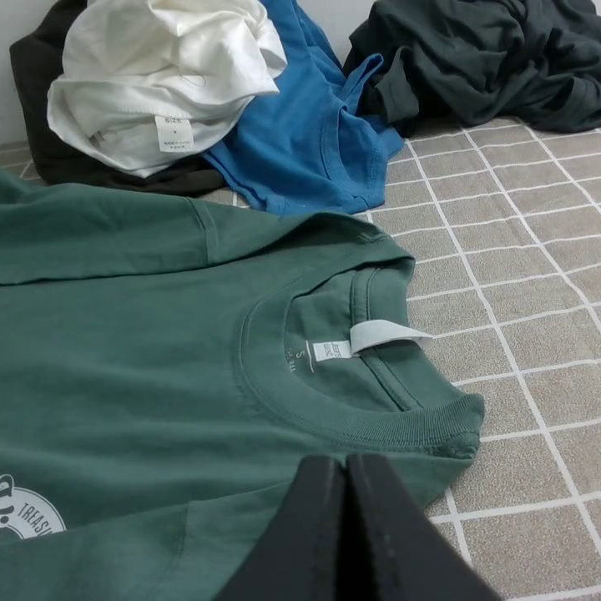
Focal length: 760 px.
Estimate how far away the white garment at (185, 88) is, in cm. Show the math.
Real size ≈ 18.8 cm
Opposite edges: (50, 88), (276, 88)
Size in the image = 276 - 50 = 226 px
Depth = focal length * real size / size in the image = 760 * 18.8 / 226 = 63.2 cm
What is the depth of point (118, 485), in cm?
34.5
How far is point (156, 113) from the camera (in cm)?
58.9
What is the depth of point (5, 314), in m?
0.492
